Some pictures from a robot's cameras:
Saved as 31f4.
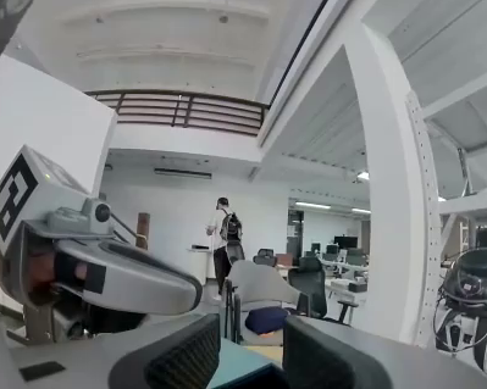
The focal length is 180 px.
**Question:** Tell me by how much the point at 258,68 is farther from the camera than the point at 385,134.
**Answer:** 4091 mm.

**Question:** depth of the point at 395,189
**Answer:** 653 mm.

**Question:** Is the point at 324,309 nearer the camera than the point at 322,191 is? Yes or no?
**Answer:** Yes.

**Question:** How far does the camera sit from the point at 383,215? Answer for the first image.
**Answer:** 696 mm.

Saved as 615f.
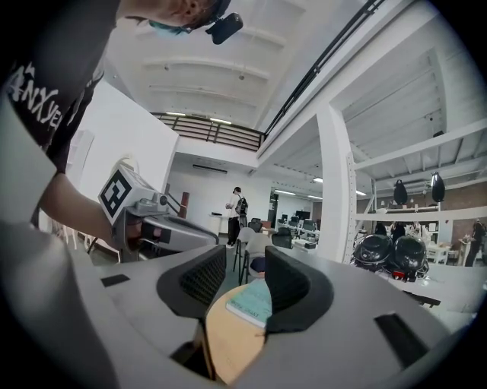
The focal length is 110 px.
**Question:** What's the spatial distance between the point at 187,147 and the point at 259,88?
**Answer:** 3939 mm.

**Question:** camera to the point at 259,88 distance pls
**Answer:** 3838 mm.

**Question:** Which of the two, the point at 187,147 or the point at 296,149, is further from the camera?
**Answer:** The point at 187,147.

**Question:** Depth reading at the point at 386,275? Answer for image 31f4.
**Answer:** 611 mm.

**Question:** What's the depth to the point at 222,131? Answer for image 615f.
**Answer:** 3322 mm.

